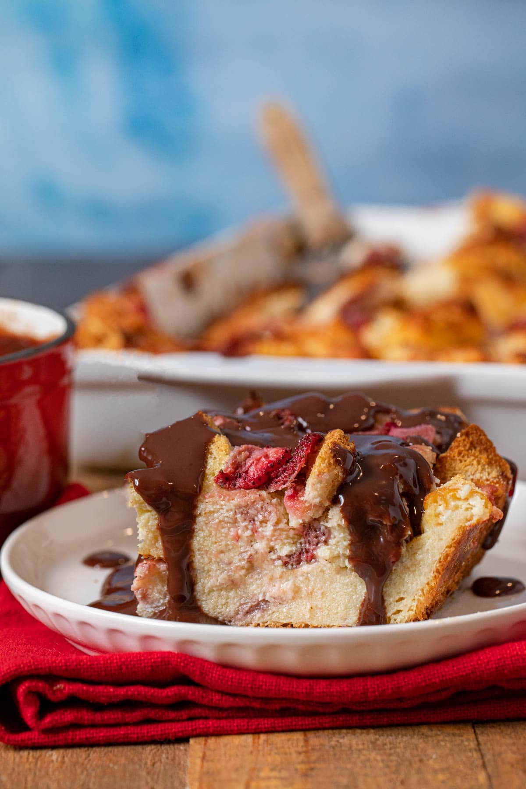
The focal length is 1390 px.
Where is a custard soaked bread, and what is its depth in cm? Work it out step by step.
Location: (314, 513)
Opposite edges: (140, 532), (510, 488)
Apparent size = √((510 - 140)² + (532 - 488)²) = 373 px
Real size ≈ 9.0 cm
Depth = focal length · real size / apparent size = 1390 · 9.0 / 373 = 33.5 cm
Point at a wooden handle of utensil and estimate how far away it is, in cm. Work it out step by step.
Location: (302, 177)
Opposite edges: (267, 103), (332, 242)
Apparent size = √((332 - 267)² + (242 - 103)²) = 153 px
Real size ≈ 8.6 cm
Depth = focal length · real size / apparent size = 1390 · 8.6 / 153 = 78.1 cm
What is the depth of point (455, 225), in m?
0.787
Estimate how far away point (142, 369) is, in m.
0.467
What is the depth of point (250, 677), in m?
0.320
